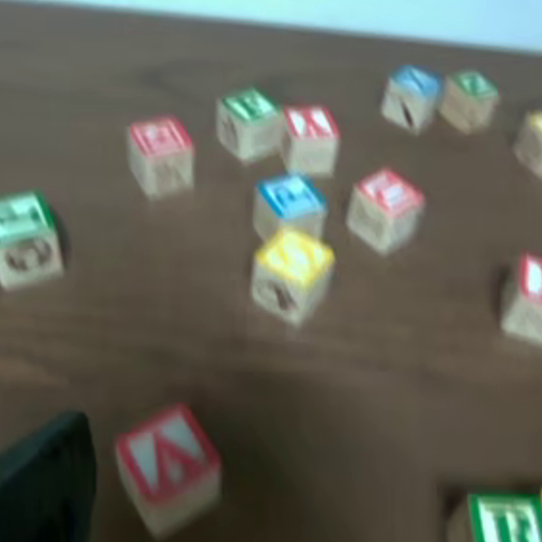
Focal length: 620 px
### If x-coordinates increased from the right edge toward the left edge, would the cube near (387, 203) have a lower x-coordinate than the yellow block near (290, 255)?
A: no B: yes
B

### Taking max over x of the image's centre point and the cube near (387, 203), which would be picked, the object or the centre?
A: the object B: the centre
A

